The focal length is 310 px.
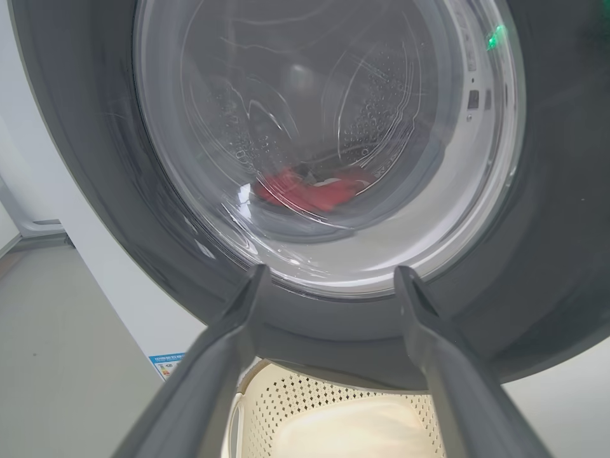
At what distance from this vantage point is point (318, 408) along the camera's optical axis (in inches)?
18.76

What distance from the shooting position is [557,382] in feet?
1.532

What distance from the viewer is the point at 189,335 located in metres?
0.440

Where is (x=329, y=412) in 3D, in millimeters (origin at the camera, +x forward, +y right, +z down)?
(476, 38, 278)

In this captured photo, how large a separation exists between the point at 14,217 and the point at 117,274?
0.944 meters

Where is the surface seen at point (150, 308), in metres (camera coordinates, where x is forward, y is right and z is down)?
(0.409, -0.190, 0.099)

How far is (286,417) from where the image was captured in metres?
0.470

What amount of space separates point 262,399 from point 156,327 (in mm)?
170

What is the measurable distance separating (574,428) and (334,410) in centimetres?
35.1

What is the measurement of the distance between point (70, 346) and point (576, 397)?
0.921 metres

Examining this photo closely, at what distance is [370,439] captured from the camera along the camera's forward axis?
1.447ft

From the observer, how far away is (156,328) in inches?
16.96

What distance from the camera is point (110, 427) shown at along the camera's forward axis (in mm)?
515

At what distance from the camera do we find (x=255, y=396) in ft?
1.408

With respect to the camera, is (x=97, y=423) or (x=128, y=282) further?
(x=97, y=423)
